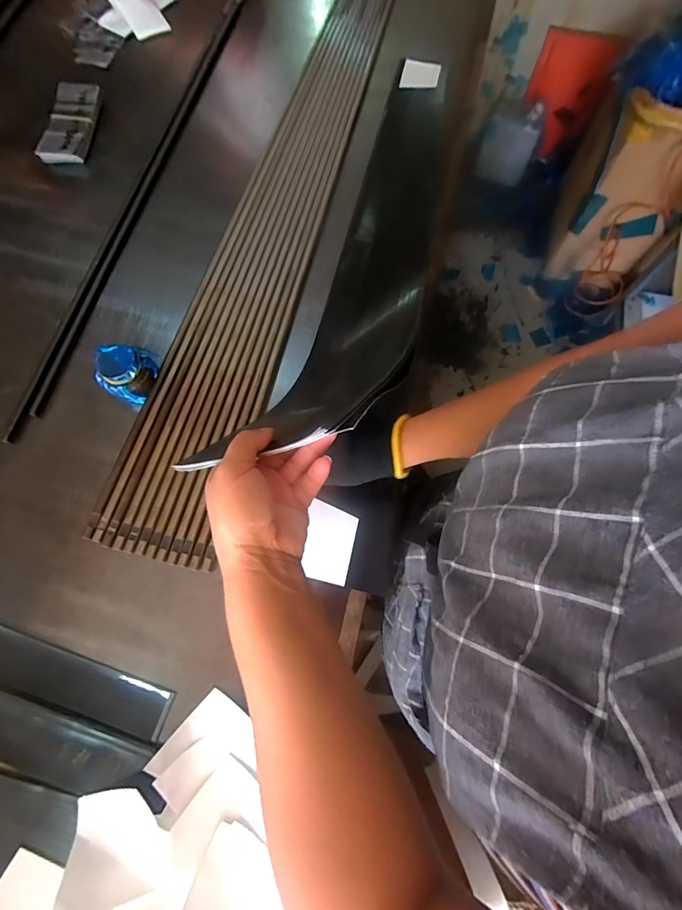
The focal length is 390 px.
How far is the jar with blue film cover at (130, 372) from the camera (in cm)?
51.3
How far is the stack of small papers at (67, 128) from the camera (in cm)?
66.8
